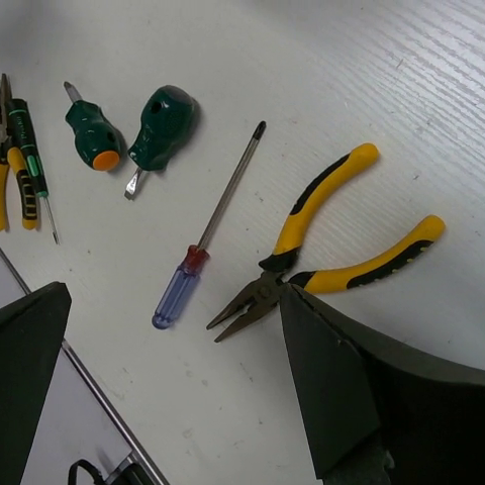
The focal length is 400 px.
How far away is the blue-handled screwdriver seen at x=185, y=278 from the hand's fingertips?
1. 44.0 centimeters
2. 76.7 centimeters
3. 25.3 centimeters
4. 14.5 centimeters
4
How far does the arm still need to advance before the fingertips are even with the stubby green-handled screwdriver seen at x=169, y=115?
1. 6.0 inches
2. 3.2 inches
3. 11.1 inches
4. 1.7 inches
1
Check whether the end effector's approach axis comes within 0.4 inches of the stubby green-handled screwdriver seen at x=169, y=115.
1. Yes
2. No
2
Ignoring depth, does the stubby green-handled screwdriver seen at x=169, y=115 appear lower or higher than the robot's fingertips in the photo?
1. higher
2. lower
1
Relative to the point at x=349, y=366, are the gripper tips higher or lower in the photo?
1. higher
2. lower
1
